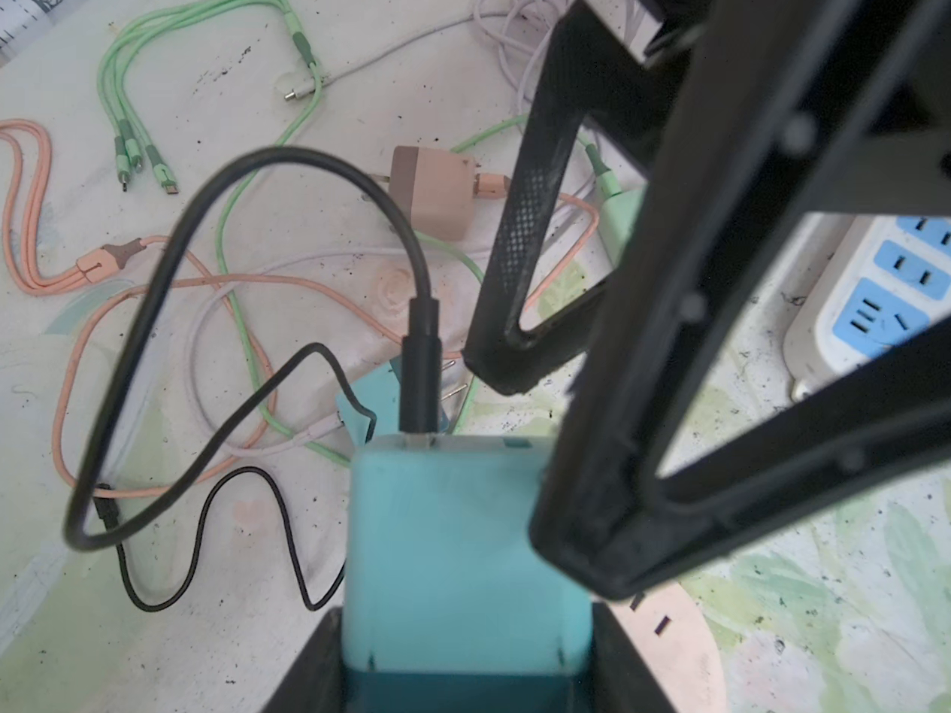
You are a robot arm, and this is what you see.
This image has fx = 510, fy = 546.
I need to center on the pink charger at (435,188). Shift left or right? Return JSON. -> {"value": "left"}
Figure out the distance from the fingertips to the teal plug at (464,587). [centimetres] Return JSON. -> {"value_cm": 2.2}
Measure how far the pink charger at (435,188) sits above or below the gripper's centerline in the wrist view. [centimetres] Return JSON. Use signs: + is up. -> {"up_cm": 3.8}
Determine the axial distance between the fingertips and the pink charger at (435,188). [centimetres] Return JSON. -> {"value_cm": 21.9}
